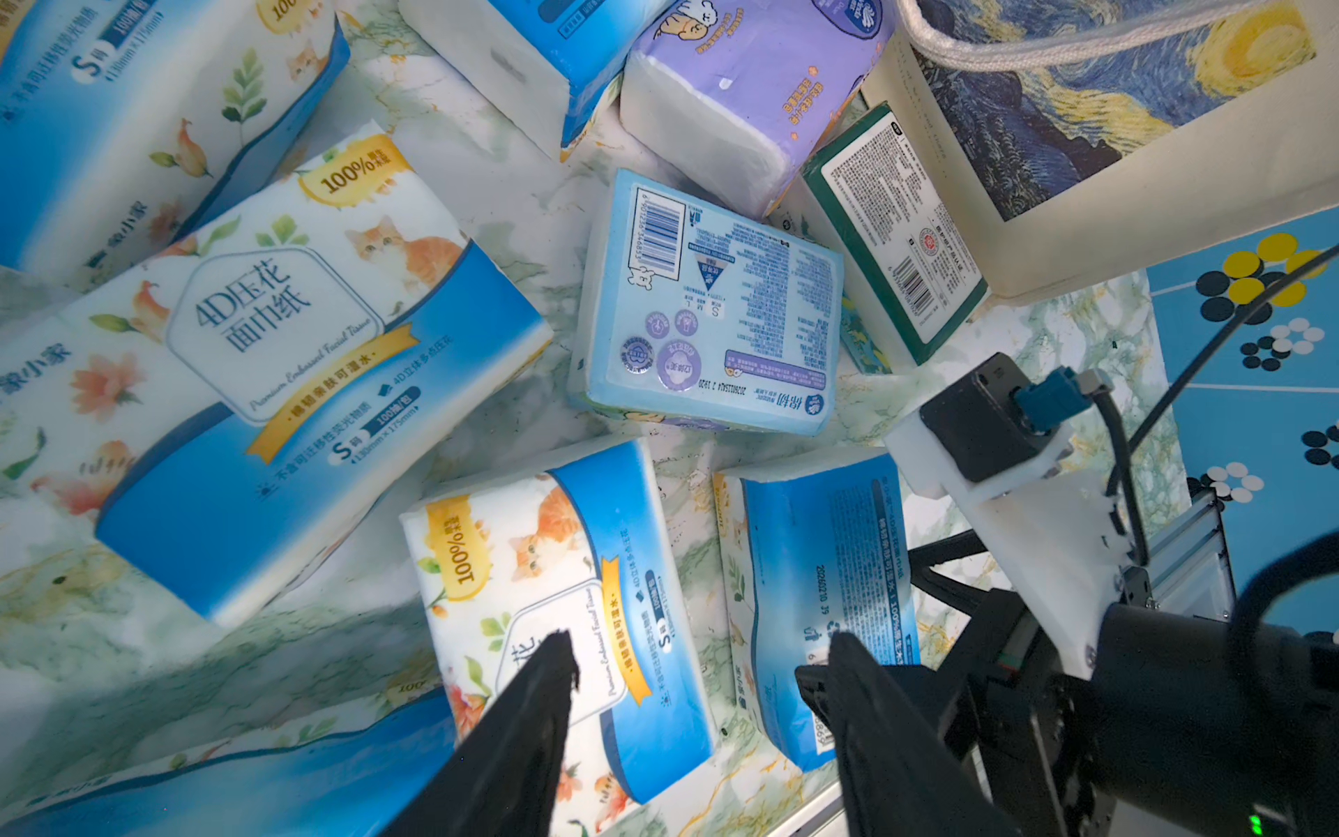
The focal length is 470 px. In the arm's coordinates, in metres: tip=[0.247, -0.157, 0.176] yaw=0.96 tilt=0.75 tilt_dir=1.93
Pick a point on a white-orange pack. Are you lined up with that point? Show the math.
White-orange pack: at (550, 580)
Where the gripper would land if lowered straight down: (577, 565)
Error right in the picture ~ -0.009 m
Error up in the picture ~ -0.004 m
Picture right, in the arm's axes = (cos(yaw), sin(yaw)) = (cos(0.96), sin(0.96)) = (0.574, 0.819)
Picture up, in the arm's axes = (-sin(yaw), cos(yaw)) = (-0.819, 0.574)
Move = error right * picture right + error up * picture up = -0.009 * (0.574, 0.819) + (-0.004) * (-0.819, 0.574) = (-0.002, -0.010) m
Goal = tip + move = (0.247, -0.157) + (-0.002, -0.010) = (0.245, -0.167) m
Length of the move = sqrt((-0.002)**2 + (-0.010)**2) = 0.010 m
Lined up (within 0.02 m)? 0.010 < 0.02, so yes
